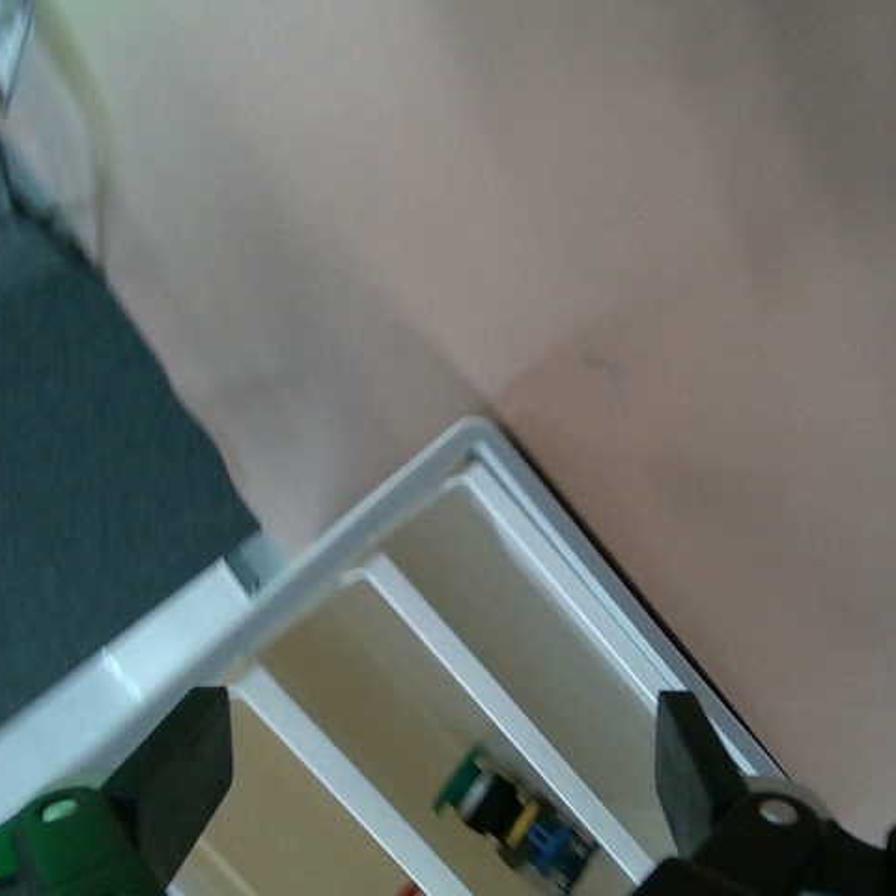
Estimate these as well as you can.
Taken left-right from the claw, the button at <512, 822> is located 2.1 cm right.
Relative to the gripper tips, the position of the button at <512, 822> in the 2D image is lower.
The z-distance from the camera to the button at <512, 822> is 35.0 cm.
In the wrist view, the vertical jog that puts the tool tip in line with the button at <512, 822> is 13.2 cm down.
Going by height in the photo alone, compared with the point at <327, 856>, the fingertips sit higher.
